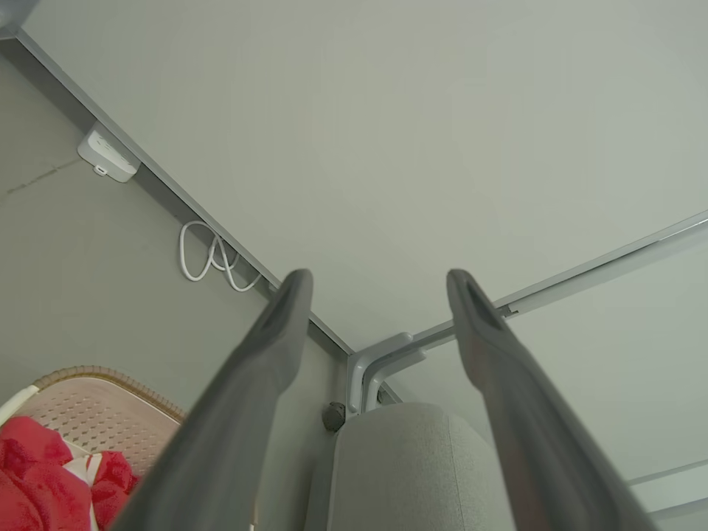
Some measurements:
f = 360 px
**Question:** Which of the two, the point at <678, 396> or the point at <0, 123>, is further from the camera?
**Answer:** The point at <678, 396>.

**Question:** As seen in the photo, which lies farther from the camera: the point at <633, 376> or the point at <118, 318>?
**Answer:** The point at <633, 376>.

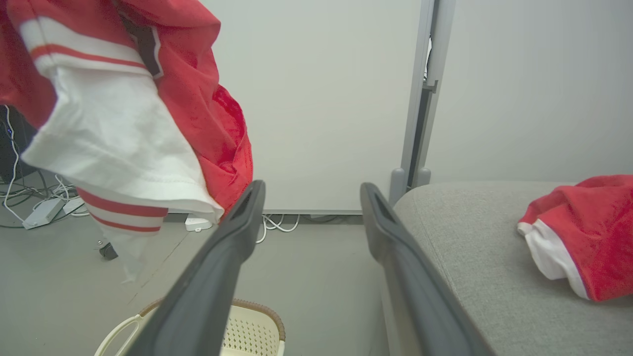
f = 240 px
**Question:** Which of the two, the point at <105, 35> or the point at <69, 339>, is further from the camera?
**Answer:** The point at <69, 339>.

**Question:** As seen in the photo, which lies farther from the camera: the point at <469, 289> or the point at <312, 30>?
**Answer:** The point at <312, 30>.

